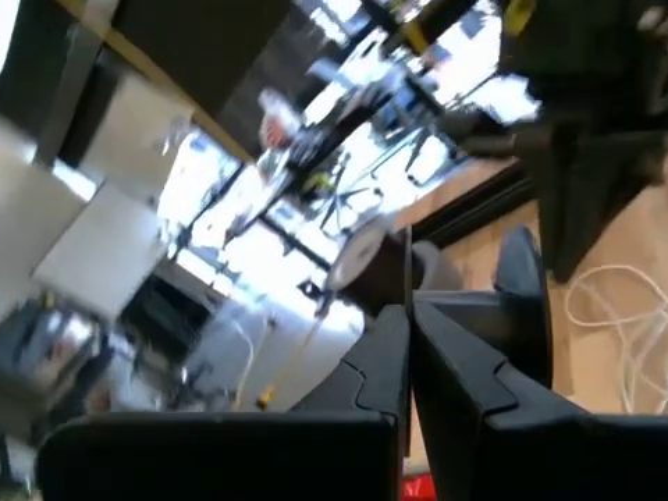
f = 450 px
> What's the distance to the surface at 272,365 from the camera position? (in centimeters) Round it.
319 centimeters from the camera.
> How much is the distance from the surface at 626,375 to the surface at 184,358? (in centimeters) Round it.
It comes to 476 centimeters.
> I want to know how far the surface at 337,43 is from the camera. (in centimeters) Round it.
Approximately 325 centimeters.
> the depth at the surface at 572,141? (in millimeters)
Around 244 millimeters.
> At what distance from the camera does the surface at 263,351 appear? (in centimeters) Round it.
Close to 354 centimeters.
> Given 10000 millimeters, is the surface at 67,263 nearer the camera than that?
yes
